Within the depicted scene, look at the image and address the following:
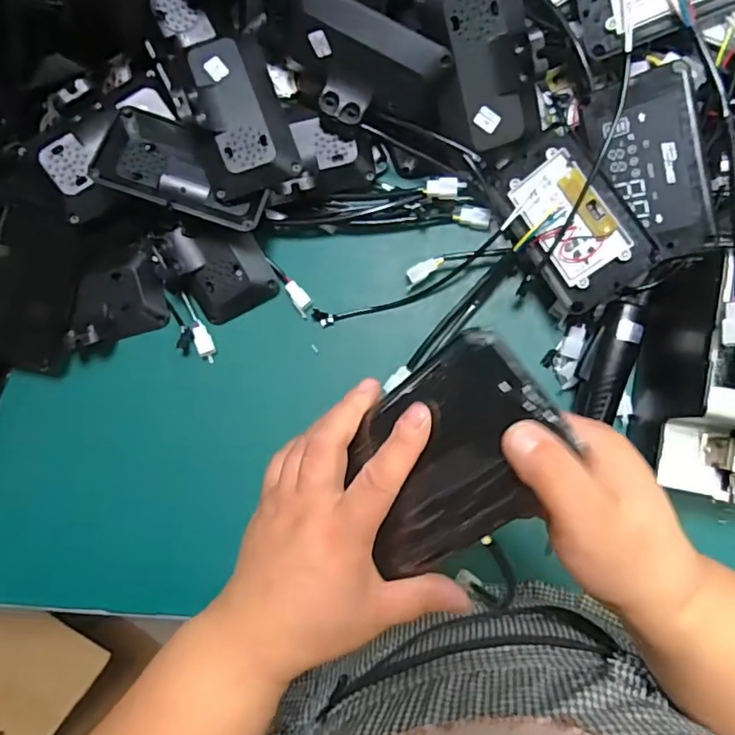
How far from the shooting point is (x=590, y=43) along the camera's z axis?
481 millimetres

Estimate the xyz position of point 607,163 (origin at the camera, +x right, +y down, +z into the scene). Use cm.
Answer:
(20.6, -17.5, 47.7)

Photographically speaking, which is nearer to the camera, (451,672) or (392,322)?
(451,672)

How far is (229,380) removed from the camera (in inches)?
22.91

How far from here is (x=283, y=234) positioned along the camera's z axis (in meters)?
0.582

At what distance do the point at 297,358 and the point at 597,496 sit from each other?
37.9 centimetres

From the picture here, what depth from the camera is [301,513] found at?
29.9 centimetres

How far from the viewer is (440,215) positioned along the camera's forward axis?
56.3cm

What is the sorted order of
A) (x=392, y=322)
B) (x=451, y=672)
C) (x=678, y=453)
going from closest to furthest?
(x=451, y=672) → (x=678, y=453) → (x=392, y=322)

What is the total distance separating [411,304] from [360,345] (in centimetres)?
6.7

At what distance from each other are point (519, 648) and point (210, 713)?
0.177m

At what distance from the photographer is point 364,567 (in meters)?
0.294

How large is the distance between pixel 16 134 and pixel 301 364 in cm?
37.9

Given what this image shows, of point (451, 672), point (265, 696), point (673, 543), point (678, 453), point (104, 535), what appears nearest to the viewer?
point (673, 543)

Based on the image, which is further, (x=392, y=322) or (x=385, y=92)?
(x=392, y=322)

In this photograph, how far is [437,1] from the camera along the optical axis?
471mm

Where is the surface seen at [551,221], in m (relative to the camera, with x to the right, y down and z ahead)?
(0.165, -0.131, 0.499)

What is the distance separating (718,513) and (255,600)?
44.7 cm

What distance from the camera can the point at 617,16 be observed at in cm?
46.3

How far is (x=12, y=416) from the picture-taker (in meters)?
0.609

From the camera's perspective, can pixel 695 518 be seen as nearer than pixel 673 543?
No

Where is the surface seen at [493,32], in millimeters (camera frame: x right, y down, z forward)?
(108, -288, 478)

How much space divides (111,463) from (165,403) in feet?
0.314
